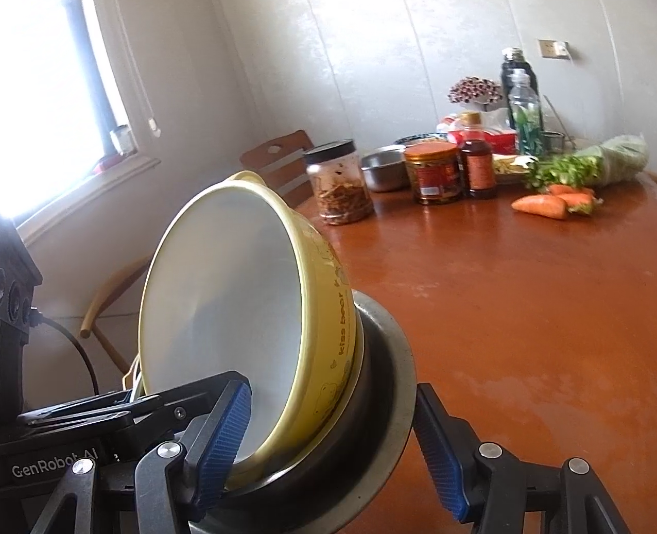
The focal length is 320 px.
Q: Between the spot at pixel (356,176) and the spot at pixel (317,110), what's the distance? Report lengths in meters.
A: ~1.01 metres
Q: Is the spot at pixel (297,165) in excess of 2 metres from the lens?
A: No
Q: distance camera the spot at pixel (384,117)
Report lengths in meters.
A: ~1.24 metres
